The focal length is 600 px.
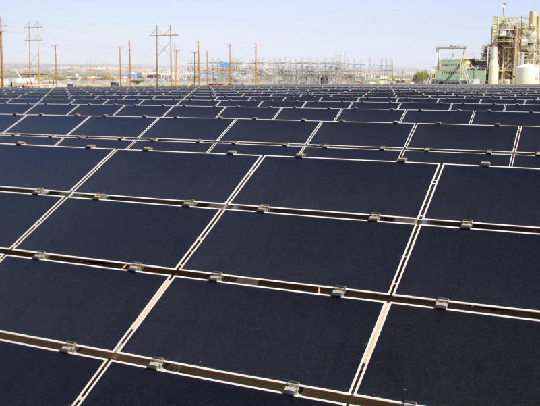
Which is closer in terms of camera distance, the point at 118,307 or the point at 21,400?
the point at 21,400

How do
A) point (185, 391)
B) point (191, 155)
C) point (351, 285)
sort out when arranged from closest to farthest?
1. point (185, 391)
2. point (351, 285)
3. point (191, 155)

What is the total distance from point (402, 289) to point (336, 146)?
6.81m

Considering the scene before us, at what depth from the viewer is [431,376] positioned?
4219 mm

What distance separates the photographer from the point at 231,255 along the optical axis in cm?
598

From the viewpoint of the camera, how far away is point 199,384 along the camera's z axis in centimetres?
448

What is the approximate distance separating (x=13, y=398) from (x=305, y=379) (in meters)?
2.23

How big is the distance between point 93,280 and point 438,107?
65.5ft

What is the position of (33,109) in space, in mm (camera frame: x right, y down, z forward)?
(-9244, -3662, 23617)

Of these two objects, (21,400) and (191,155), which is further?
(191,155)

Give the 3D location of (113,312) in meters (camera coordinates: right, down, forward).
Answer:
(-1.40, 0.97, 5.38)

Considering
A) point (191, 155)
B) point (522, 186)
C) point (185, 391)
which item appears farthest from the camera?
point (191, 155)

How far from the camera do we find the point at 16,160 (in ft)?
30.1

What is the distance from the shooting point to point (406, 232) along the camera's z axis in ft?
19.5

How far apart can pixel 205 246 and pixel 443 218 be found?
2.46 meters

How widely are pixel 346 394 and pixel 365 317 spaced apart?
0.83 m

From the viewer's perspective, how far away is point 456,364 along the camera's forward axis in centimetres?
428

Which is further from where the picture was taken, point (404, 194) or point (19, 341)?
point (404, 194)

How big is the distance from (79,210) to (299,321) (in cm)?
360

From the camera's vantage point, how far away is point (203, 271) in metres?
5.78

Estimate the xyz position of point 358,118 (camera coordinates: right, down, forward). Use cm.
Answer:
(282, -267, 1898)

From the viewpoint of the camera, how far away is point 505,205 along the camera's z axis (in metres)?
6.30

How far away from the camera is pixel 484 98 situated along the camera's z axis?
105ft
